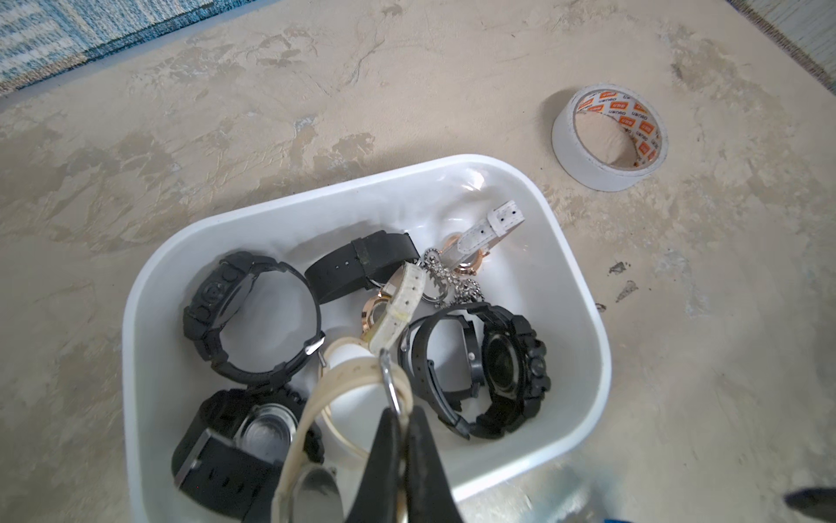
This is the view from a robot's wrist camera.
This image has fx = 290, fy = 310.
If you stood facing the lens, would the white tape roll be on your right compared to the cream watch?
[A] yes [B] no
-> [B] no
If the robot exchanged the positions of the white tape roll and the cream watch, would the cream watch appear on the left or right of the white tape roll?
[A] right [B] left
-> [A] right
